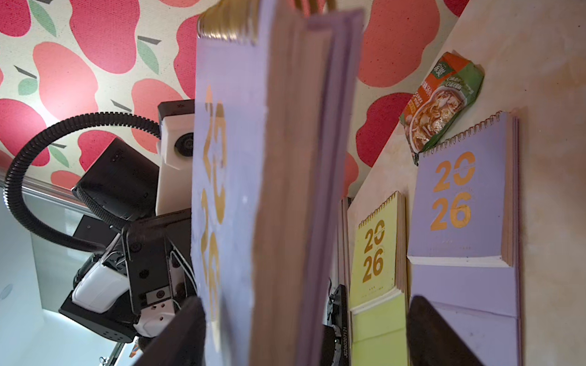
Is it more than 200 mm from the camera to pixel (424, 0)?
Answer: Yes
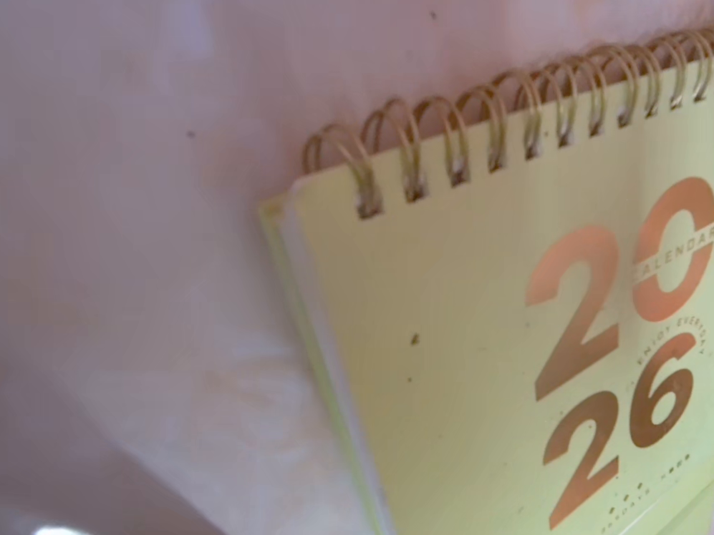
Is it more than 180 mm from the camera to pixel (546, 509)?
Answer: No
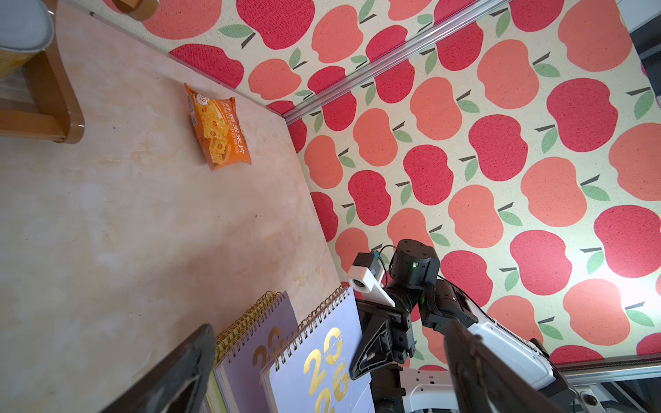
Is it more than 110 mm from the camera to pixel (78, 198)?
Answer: Yes
